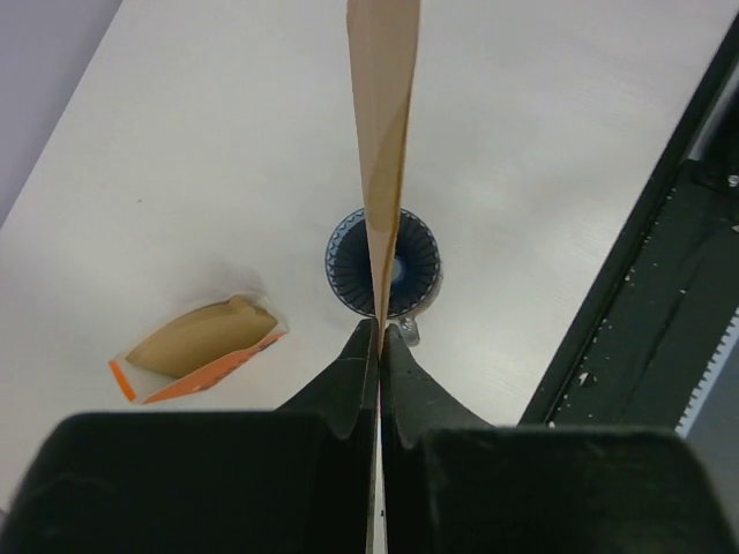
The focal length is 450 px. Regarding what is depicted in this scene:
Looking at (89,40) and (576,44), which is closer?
(576,44)

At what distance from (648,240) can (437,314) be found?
24.9 cm

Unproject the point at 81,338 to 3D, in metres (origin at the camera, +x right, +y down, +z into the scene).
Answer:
(-0.379, 0.079, 0.576)

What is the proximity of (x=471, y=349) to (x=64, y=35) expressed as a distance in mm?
638

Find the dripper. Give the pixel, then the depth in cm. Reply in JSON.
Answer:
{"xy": [418, 263], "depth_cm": 41.2}

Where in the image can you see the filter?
(383, 139)

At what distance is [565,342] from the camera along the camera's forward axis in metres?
0.505

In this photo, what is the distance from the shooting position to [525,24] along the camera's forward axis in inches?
21.05

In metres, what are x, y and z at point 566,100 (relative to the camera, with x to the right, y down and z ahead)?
(0.223, -0.206, 0.523)

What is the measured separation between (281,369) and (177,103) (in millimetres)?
370

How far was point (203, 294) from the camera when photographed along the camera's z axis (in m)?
0.560

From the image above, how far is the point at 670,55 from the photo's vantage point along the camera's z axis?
51.3 cm

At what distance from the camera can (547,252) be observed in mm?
514

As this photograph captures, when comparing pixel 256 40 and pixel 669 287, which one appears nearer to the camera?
pixel 669 287

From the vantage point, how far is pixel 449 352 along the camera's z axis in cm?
51.9

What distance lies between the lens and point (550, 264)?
1.681 ft

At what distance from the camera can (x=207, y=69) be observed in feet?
1.905

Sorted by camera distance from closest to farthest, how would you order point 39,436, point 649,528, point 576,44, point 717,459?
point 649,528
point 717,459
point 576,44
point 39,436

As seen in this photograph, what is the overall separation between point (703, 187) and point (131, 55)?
0.724 meters
